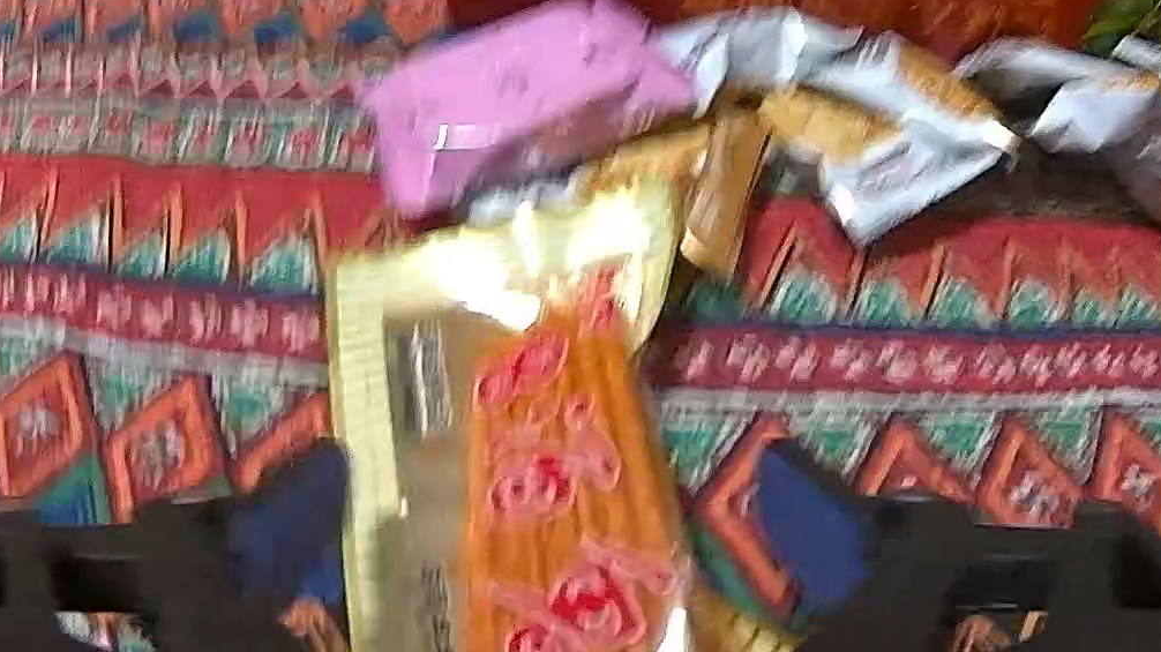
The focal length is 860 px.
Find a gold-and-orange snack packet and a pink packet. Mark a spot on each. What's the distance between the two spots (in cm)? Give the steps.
Gold-and-orange snack packet: pixel (467, 384), depth ≈ 18.4 cm
Pink packet: pixel (532, 92), depth ≈ 24.3 cm
Offset in the image plane ≈ 7.4 cm
Depth offset = 24.3 − 18.4 = 5.9 cm
Straight-line distance = √(offset in the image plane² + depth offset²) = √(7.4² + 5.9²) = 9.5 cm
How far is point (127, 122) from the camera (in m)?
0.276
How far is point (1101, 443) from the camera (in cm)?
19.6
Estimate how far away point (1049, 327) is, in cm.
22.5
